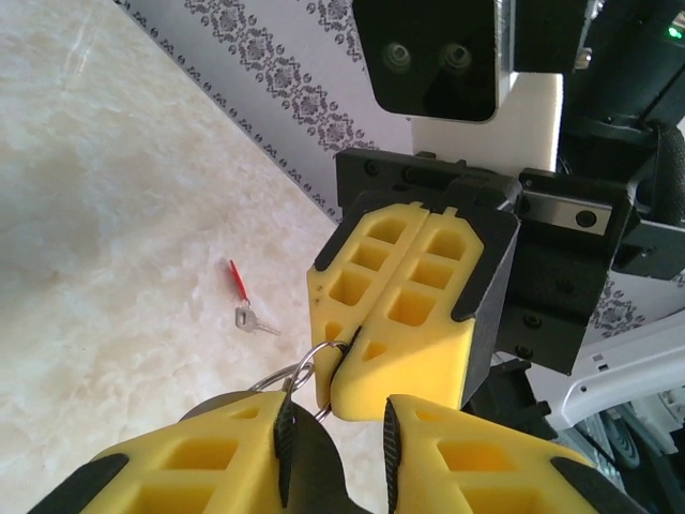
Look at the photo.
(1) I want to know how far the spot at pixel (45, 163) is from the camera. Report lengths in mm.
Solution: About 364 millimetres.
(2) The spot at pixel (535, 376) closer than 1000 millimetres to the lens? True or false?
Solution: True.
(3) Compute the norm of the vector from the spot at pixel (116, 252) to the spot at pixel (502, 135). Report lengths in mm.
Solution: About 332 millimetres.
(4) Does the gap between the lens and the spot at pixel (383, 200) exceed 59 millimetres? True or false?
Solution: True.
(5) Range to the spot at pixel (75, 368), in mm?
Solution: About 287 millimetres.
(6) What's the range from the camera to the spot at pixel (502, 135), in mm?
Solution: About 144 millimetres.
